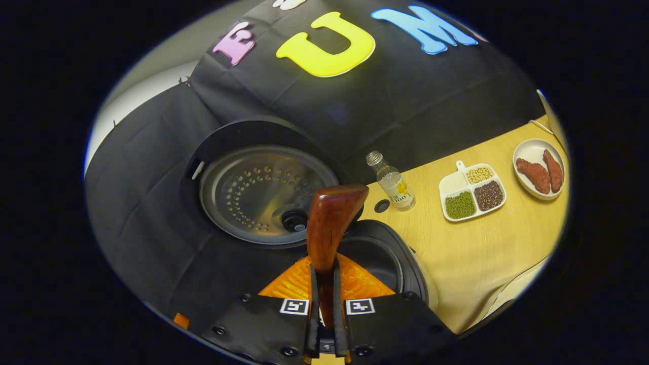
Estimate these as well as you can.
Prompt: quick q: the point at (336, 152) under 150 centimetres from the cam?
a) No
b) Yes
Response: b

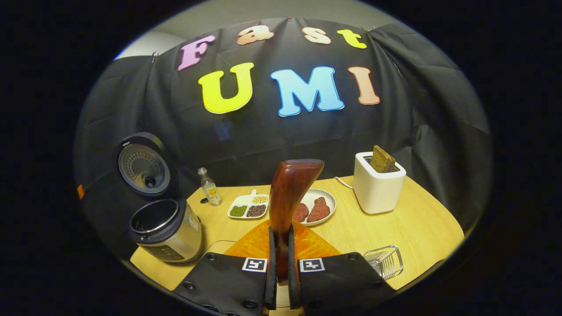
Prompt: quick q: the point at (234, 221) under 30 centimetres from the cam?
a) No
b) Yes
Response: a

